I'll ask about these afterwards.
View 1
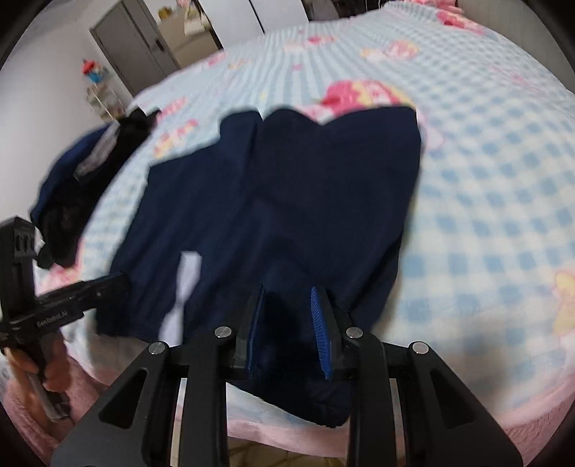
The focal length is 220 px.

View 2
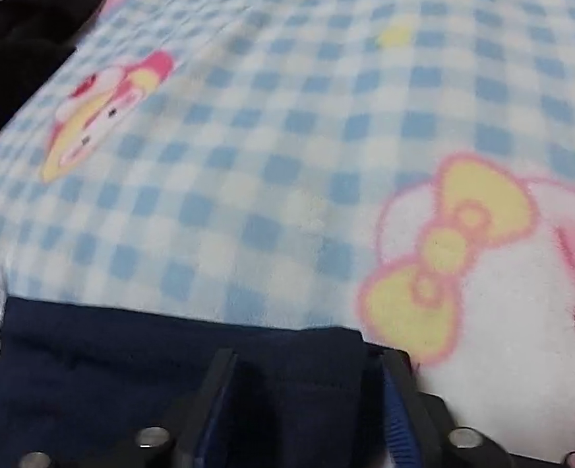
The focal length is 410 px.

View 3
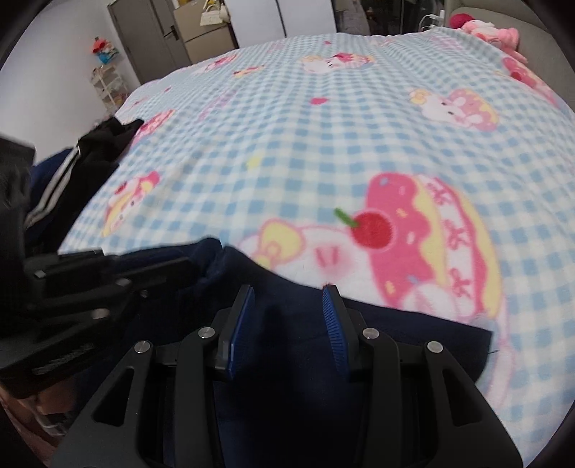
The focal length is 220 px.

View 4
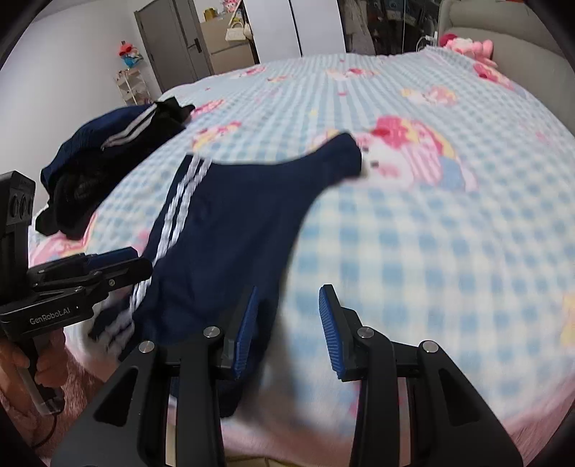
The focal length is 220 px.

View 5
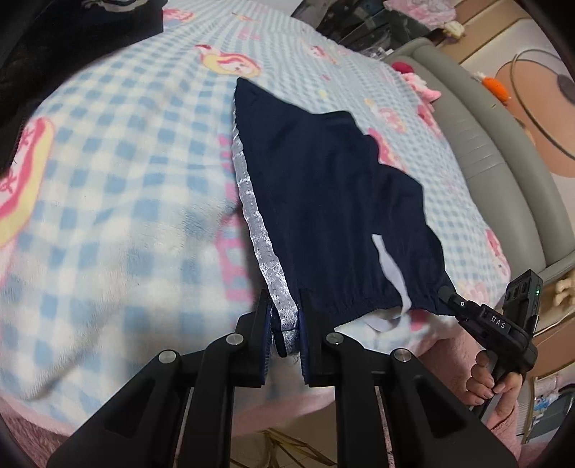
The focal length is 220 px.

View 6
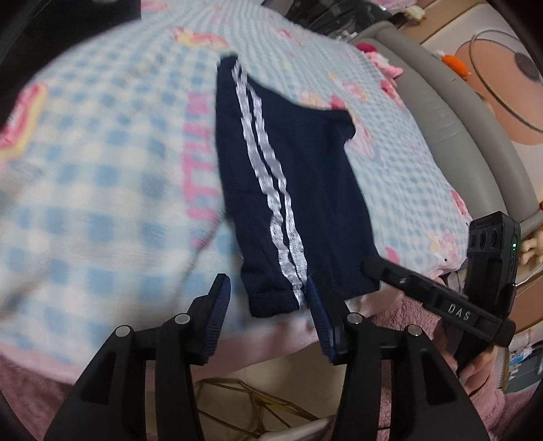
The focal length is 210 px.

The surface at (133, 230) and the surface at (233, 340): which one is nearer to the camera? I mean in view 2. The surface at (233, 340).
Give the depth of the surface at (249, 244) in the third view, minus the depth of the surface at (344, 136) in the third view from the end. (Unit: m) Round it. -0.07 m.
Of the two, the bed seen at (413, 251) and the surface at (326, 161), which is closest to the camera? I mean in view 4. The bed seen at (413, 251).
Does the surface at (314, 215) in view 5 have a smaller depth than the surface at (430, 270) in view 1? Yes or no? No.
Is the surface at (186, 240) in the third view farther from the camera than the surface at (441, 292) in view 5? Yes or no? No.
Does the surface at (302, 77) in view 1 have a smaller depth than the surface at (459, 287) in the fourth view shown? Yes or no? No.
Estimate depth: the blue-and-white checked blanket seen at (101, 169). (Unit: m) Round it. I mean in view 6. 0.09 m.
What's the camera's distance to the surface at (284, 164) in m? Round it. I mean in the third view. 0.21 m.
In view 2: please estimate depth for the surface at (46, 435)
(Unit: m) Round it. 0.13 m.
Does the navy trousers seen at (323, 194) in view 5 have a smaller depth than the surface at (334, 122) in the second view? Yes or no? No.
